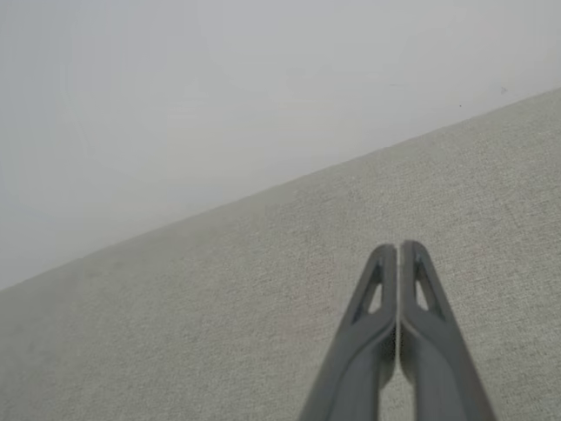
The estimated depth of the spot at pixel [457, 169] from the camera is 333 mm.
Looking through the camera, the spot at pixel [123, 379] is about 320 mm away.
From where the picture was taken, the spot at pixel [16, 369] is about 417 mm away.
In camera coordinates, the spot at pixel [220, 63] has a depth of 624 mm.
